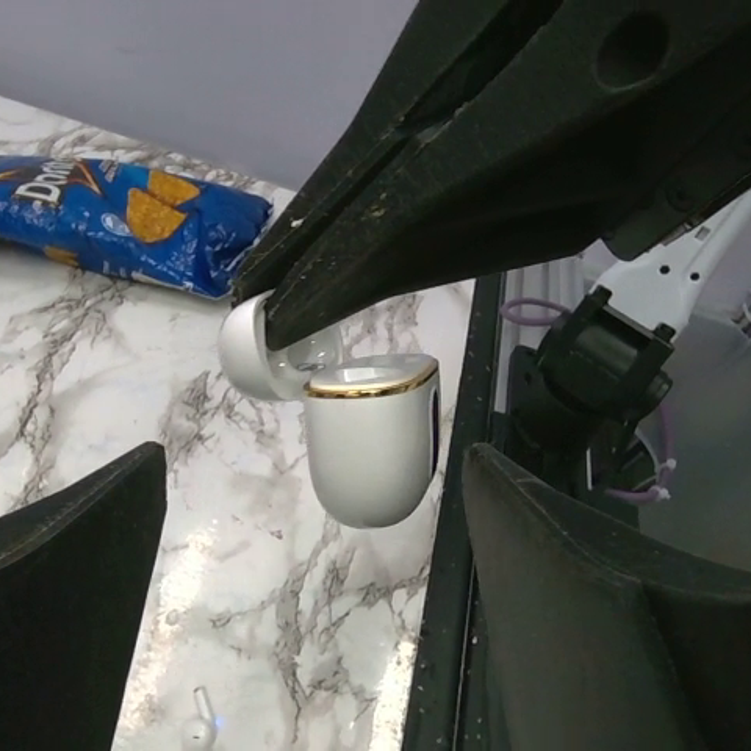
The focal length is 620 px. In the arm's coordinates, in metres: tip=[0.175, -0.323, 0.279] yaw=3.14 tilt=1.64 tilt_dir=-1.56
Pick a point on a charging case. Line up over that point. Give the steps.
Charging case: at (371, 446)
Going straight down, the gripper lands at: (314, 460)
Error right in the picture ≈ 0.005 m
Error up in the picture ≈ -0.022 m, ignoring height (the point only appears above the landing spot because of the viewpoint)
Picture right, in the arm's axes = (cos(yaw), sin(yaw)) = (cos(3.14), sin(3.14)) = (-1.000, 0.002)
Picture up, in the arm's axes = (-sin(yaw), cos(yaw)) = (-0.002, -1.000)
Move = error right · picture right + error up · picture up = 0.005 · (-1.000, 0.002) + (-0.022) · (-0.002, -1.000) = (-0.005, 0.022) m
Target = tip + move = (0.175, -0.323) + (-0.005, 0.022) = (0.170, -0.301) m
Length of the move = √((-0.005)² + 0.022²) = 0.023 m
Lined up before moving (within 0.02 m)? 0.023 ≥ 0.02, so no
